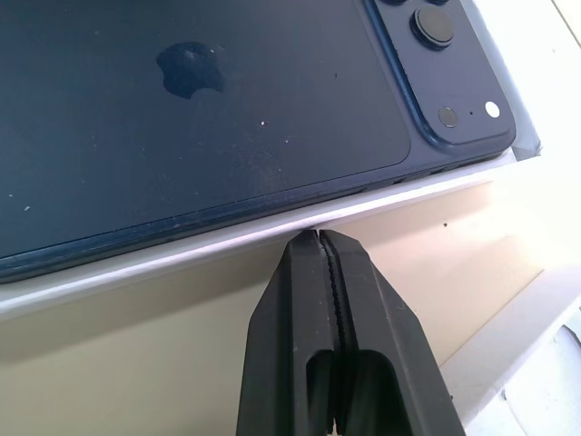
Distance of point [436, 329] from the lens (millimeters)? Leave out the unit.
125
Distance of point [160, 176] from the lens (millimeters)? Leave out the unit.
80
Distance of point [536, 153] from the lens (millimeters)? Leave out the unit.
142
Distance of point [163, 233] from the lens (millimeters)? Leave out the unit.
76
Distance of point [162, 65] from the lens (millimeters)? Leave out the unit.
88
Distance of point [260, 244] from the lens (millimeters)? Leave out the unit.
91
